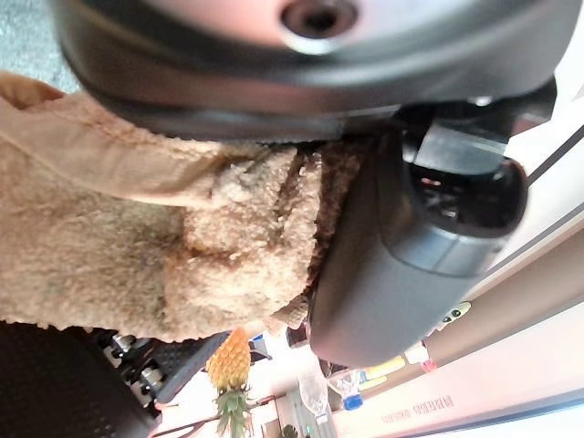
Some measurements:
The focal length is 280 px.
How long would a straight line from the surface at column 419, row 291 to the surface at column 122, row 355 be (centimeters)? I'd say 12.6 cm.
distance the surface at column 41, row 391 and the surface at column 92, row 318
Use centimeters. My estimate is 5.4 cm.
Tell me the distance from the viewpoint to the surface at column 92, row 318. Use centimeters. The depth is 8.1 cm.
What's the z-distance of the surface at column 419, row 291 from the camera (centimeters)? 6.2 cm.
